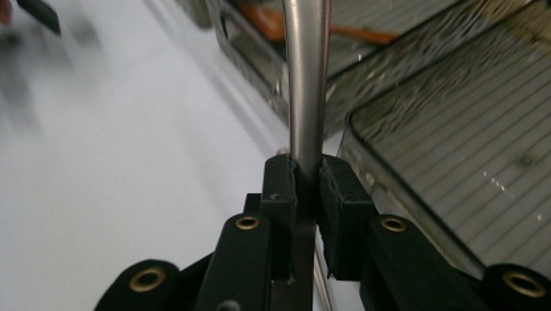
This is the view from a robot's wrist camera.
Estimate the camera's range to the surface at [32, 258].
Answer:
20.3 centimeters
Which is the more faraway one, the surface at [300, 179] or the surface at [379, 60]?
Answer:
the surface at [379, 60]
I need the actual distance from the surface at [305, 21] to the surface at [293, 15], not the on-screen one.
Answer:
0.4 centimeters
If I'm looking through this camera, how far away is the surface at [315, 118]?
Answer:
8.9 centimeters
